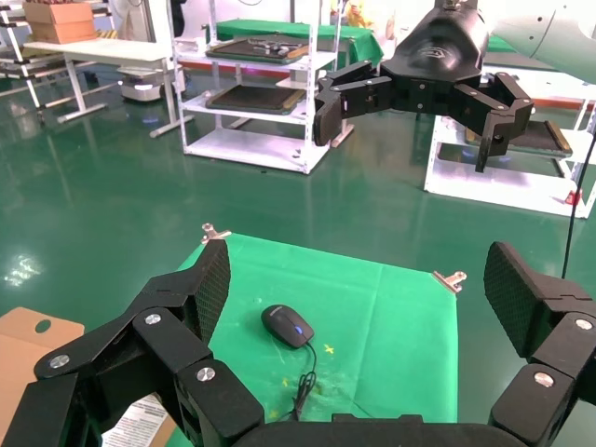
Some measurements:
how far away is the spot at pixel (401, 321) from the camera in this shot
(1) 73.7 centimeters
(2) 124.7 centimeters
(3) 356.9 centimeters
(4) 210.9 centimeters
1

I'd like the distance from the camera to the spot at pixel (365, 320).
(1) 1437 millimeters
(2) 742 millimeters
2

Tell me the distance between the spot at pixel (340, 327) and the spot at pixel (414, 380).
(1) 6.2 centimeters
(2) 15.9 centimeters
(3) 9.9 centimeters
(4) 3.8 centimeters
2

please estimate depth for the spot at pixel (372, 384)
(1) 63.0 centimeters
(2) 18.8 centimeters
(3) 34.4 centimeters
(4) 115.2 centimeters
1

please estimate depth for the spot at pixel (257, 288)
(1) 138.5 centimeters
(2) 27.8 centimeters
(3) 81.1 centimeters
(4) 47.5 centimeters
3

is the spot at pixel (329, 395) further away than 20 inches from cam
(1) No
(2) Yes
2

